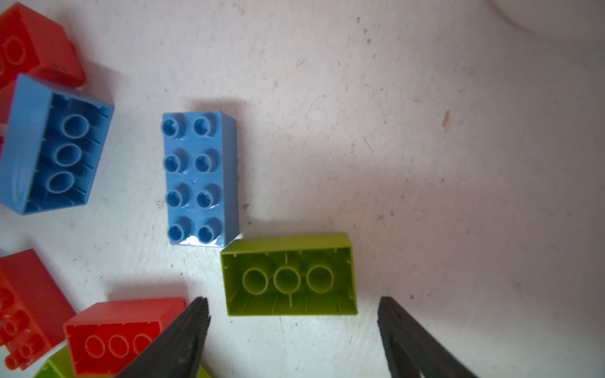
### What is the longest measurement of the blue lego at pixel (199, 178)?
~6.2 centimeters

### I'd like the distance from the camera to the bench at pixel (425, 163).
~10.8 centimeters

